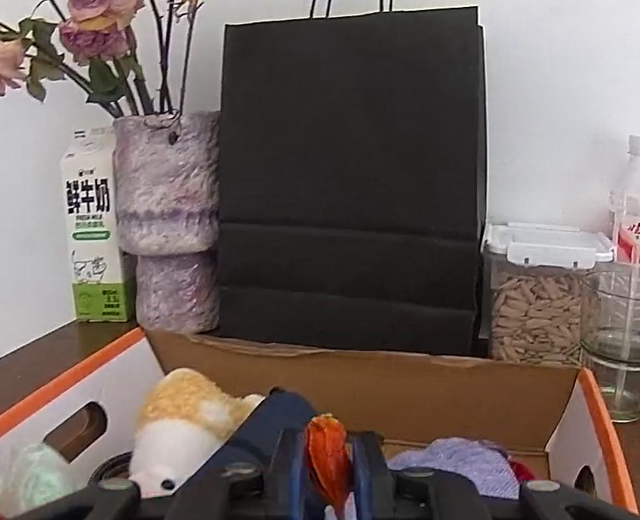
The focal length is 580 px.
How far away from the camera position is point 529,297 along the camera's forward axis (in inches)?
18.89

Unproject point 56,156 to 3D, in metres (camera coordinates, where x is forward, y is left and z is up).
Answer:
(0.760, 0.379, 0.155)

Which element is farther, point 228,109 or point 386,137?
point 228,109

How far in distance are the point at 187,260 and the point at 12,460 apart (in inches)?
14.93

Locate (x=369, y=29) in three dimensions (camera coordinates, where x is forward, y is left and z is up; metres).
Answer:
(0.484, -0.043, 0.206)

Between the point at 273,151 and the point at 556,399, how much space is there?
1.101 ft

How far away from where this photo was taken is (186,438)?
0.932ft

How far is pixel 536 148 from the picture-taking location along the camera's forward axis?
1.811ft

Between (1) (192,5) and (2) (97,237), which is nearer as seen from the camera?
(1) (192,5)

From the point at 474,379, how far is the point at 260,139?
30.4cm

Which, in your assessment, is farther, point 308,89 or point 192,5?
point 308,89

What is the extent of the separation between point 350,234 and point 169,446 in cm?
29.2

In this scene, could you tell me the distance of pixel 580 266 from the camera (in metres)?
0.45

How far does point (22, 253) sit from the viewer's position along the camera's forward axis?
2.706 feet

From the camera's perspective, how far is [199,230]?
1.933 feet

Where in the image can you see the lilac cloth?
[451,465]

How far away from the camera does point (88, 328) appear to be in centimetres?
64.8

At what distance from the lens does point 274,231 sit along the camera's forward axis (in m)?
0.55
